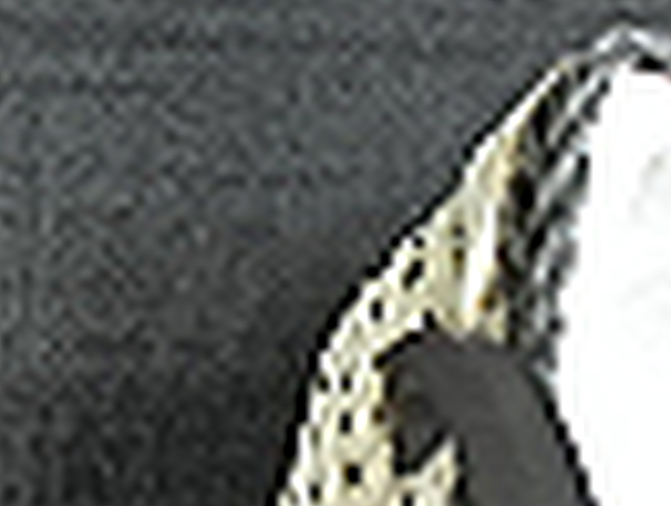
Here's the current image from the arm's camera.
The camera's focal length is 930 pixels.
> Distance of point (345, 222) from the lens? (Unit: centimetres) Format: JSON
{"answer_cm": 35.2}
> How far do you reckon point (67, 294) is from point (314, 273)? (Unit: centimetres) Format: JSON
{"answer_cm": 8.8}
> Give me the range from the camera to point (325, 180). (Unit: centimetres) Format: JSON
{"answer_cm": 35.6}
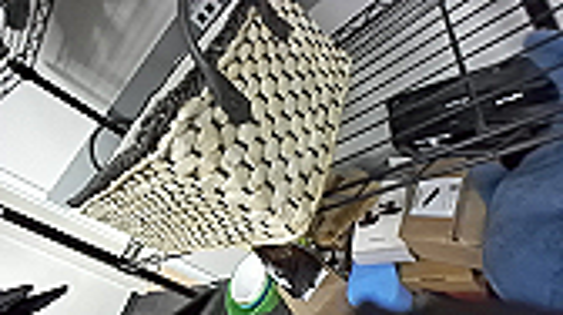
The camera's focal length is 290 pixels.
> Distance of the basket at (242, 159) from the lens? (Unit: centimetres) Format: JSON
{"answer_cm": 25.2}
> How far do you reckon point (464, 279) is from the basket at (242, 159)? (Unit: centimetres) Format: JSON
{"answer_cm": 46.4}
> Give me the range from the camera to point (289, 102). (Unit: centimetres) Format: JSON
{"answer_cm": 30.2}
